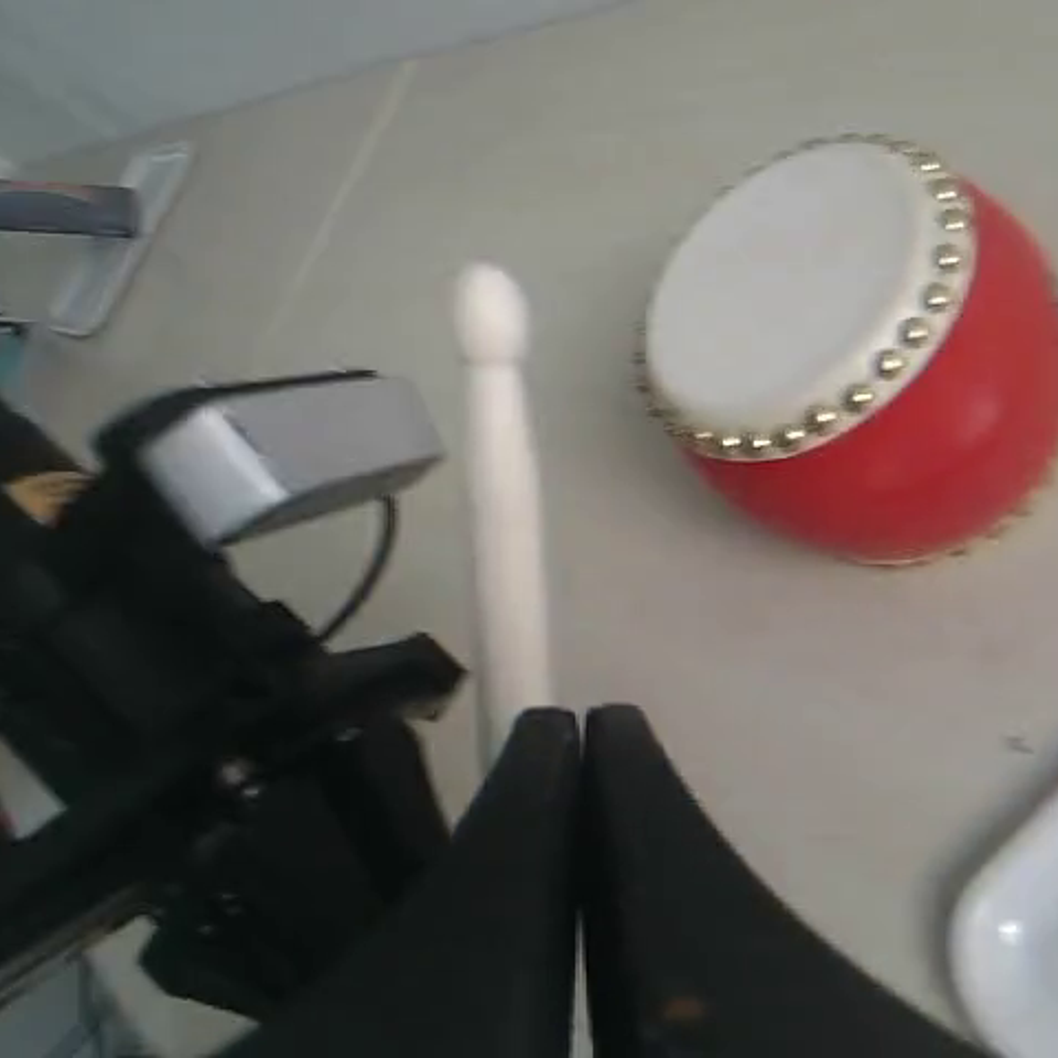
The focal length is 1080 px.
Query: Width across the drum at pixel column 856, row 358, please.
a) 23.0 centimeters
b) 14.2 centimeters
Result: b) 14.2 centimeters
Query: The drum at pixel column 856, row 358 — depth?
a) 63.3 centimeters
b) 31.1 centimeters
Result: b) 31.1 centimeters
